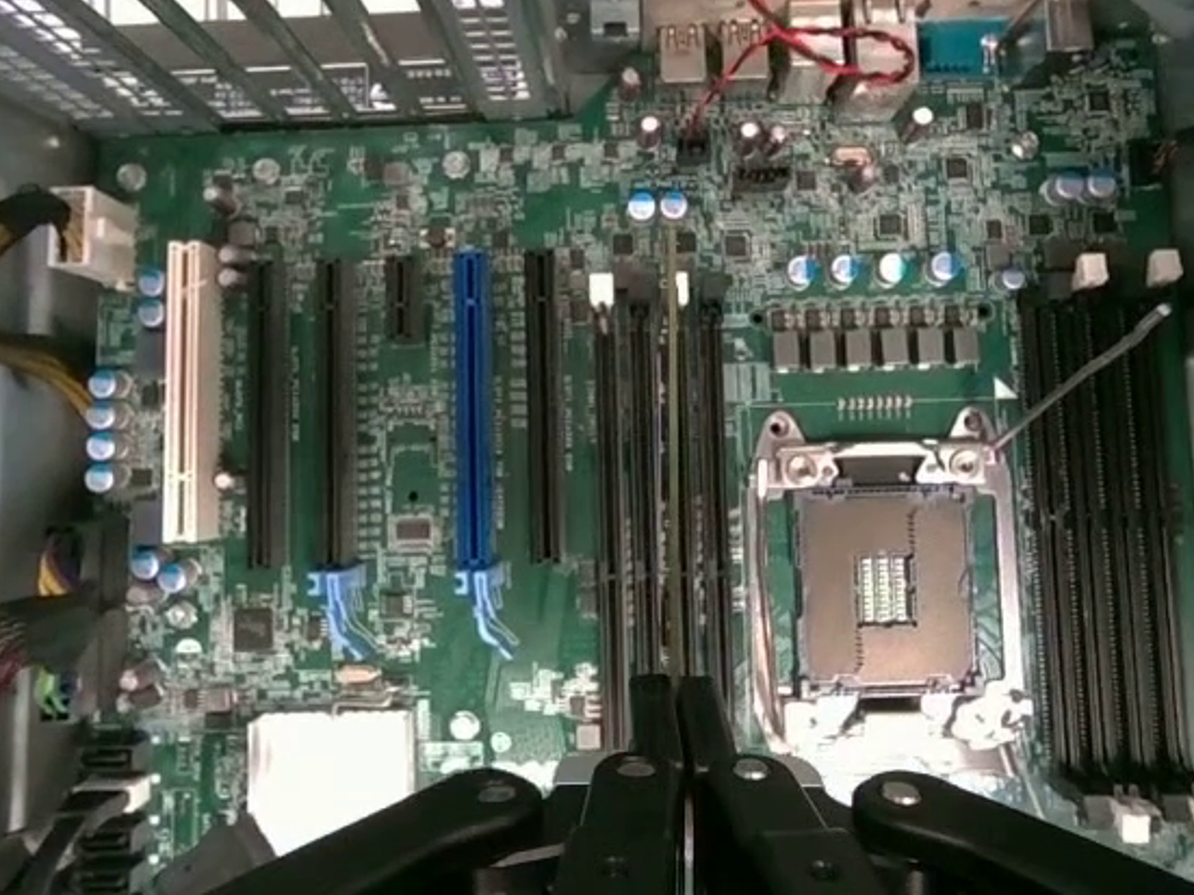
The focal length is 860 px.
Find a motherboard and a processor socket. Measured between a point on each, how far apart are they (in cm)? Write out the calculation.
Motherboard: at (354, 178), depth ≈ 25.9 cm
Processor socket: at (880, 590), depth ≈ 24.3 cm
Difference in the image plane ≈ 19.7 cm
Depth difference = 25.9 - 24.3 = 1.6 cm
Distance = √(difference in the image plane² + depth difference²) = √(19.7² + 1.6²) = 19.8 cm
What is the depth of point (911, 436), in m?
0.25
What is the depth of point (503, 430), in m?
0.25
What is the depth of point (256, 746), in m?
0.23
